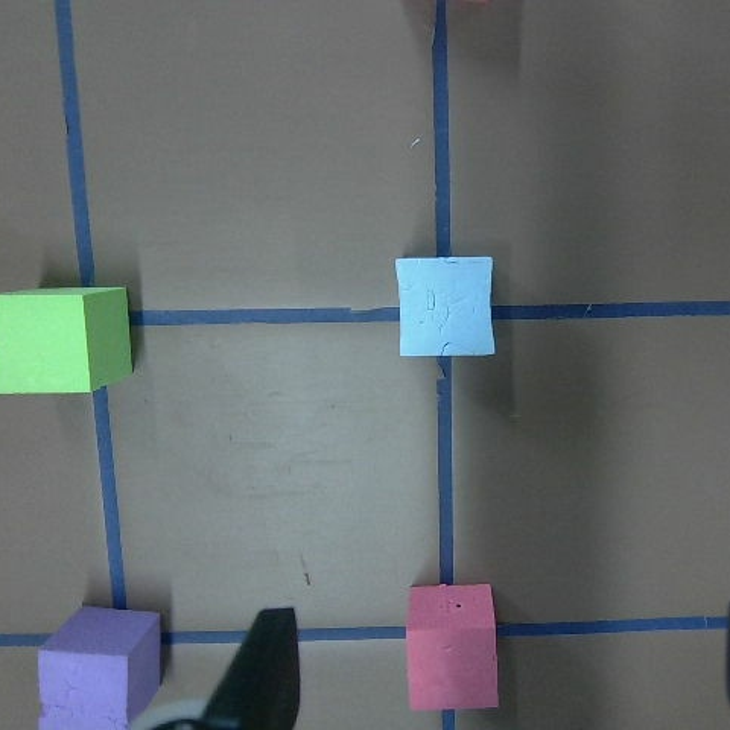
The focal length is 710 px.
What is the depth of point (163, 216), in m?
0.47
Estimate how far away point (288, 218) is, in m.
0.47
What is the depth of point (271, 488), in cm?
52.0
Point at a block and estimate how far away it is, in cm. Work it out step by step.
Position in the image: (55, 341)
Endpoints: (55, 290), (60, 391)
Size in pixels = √((60 − 55)² + (391 − 290)²) = 101 px
Actual size ≈ 6.2 cm
Distance from the camera = focal length × actual size / size in pixels = 710 × 6.2 / 101 = 43.6 cm
